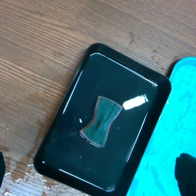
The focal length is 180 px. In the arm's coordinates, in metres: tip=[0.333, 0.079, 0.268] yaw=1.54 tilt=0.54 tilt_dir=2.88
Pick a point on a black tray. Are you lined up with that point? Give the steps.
Black tray: at (73, 135)
Where the gripper would land: (72, 124)
Error right in the image ≈ 0.003 m
Error up in the image ≈ -0.024 m
Image right, in the arm's axes = (cos(yaw), sin(yaw)) = (cos(1.54), sin(1.54)) = (0.031, 1.000)
Image up, in the arm's axes = (-sin(yaw), cos(yaw)) = (-1.000, 0.031)
Move = error right · image right + error up · image up = 0.003 · (0.031, 1.000) + (-0.024) · (-1.000, 0.031) = (0.024, 0.002) m
New position = tip + move = (0.333, 0.079) + (0.024, 0.002) = (0.357, 0.081) m
Distance to move = √(0.024² + 0.002²) = 0.024 m
Lined up (within 0.02 m)? 0.024 ≥ 0.02, so no
